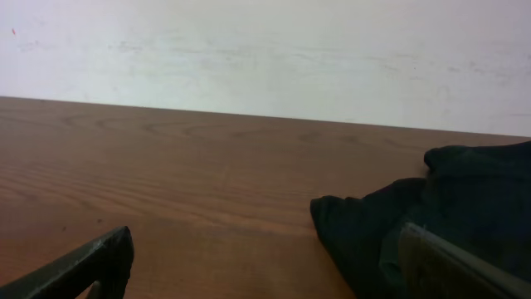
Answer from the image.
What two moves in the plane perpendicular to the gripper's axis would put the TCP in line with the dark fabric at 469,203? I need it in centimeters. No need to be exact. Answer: It's 23 cm right and 11 cm down in the gripper's frame.
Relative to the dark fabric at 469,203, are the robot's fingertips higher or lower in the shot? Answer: In the shot, the robot's fingertips appear lower than the dark fabric at 469,203.
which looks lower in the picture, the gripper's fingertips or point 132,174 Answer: In the picture, the gripper's fingertips appear lower than point 132,174.
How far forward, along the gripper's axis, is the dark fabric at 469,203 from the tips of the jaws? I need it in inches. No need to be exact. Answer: 7 in along the approach axis.
